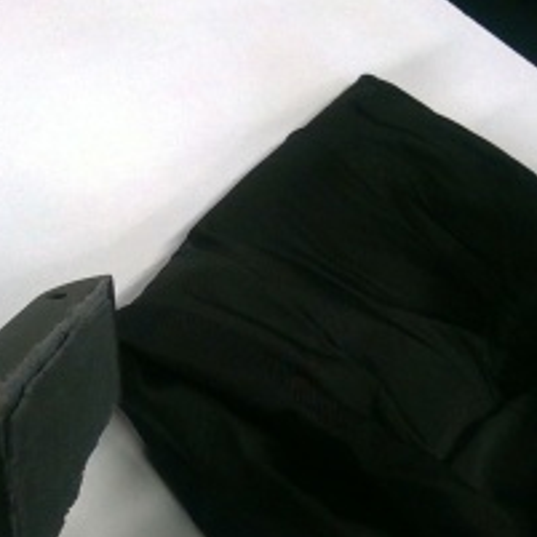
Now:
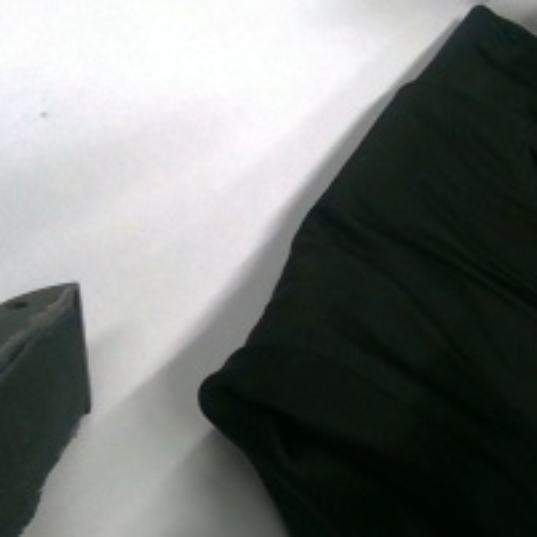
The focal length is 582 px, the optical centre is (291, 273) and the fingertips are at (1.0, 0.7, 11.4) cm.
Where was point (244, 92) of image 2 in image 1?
[157, 143]
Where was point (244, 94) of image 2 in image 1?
[157, 145]
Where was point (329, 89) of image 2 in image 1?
[231, 140]
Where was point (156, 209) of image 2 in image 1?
[72, 233]
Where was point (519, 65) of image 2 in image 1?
[395, 119]
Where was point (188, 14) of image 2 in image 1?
[113, 84]
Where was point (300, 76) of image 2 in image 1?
[206, 130]
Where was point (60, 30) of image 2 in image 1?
[1, 96]
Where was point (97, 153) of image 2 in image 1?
[25, 189]
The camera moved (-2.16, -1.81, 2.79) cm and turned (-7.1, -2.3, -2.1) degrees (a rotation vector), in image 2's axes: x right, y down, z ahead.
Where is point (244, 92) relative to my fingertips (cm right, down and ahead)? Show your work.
Same point in image 1: (157, 143)
Lens distortion: small
Corrected for the turn = (157, 143) rotated by (7.1, 2.3, 2.1) degrees = (183, 62)
Parallax in x = 183 - 244 = -61 px
Pixels from centre = 183 - 291 = -108 px
Depth = (focal length × move right - pixels from centre × move ahead) / parallax = (582 × (-2.16) - (-108) × 2.79) / (-61) = (-1257.12 - (-301.32)) / (-61) = -955.8 / (-61) = 15.7 cm
Right of the camera = (x - centre x) × depth / focal length = (244 - 291) × 15.7 / 582 = -1.3 cm
Down from the camera = (y - centre y) × depth / focal length = (92 - 273) × 15.7 / 582 = -4.9 cm
From the fingertips = (right, down, depth) - fingertips = (-1.3, -4.9, 15.7) - (1.0, 0.7, 11.4) = (-2.3, -5.6, 4.3) cm
Between the fingers? no
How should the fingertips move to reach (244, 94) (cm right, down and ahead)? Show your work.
Same point in image 1: (157, 145)
Lens distortion: small
Corrected for the turn = (157, 145) rotated by (7.1, 2.3, 2.1) degrees = (183, 64)
Parallax in x = 183 - 244 = -61 px
Pixels from centre = 183 - 291 = -108 px
Depth = (focal length × move right - pixels from centre × move ahead) / parallax = (582 × (-2.16) - (-108) × 2.79) / (-61) = (-1257.12 - (-301.32)) / (-61) = -955.8 / (-61) = 15.7 cm
Right of the camera = (x - centre x) × depth / focal length = (244 - 291) × 15.7 / 582 = -1.3 cm
Down from the camera = (y - centre y) × depth / focal length = (94 - 273) × 15.7 / 582 = -4.8 cm
From the fingertips = (right, down, depth) - fingertips = (-1.3, -4.8, 15.7) - (1.0, 0.7, 11.4) = (-2.3, -5.5, 4.3) cm
Between the fingers? no
